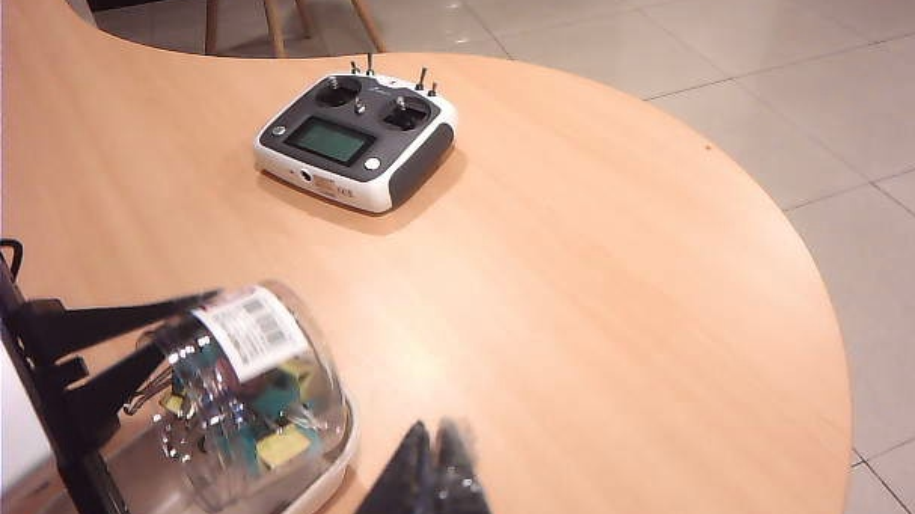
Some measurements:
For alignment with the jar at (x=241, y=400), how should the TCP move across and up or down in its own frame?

It's 11.4 centimetres to the left and 18.4 centimetres down.

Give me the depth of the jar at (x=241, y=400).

32.9 centimetres.

